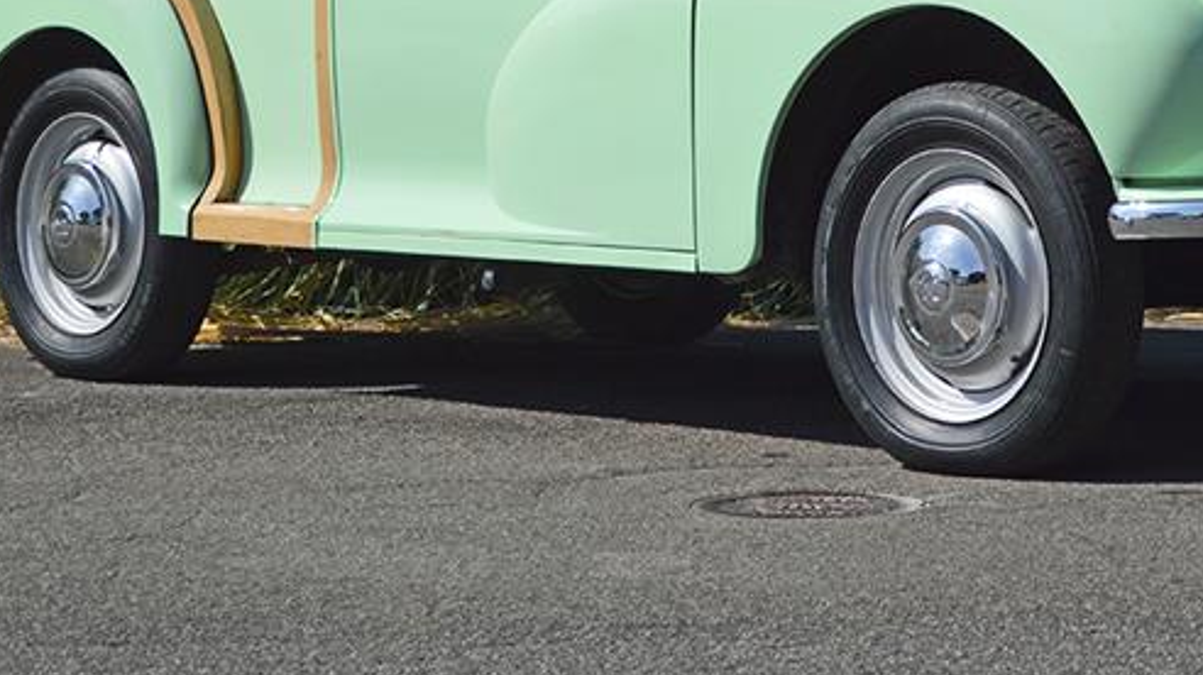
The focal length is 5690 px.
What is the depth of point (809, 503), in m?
9.974
